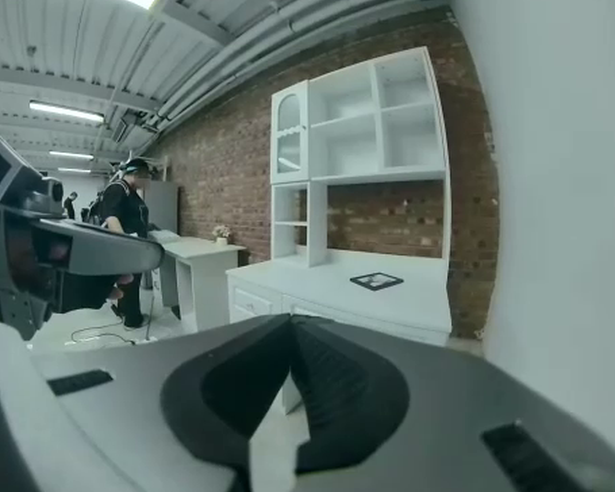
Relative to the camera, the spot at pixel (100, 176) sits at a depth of 321 centimeters.
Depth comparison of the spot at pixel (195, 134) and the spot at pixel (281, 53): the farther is the spot at pixel (195, 134).
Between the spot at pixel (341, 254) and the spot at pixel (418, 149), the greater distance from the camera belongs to the spot at pixel (341, 254).
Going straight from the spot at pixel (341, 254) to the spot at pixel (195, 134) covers 255 centimeters.
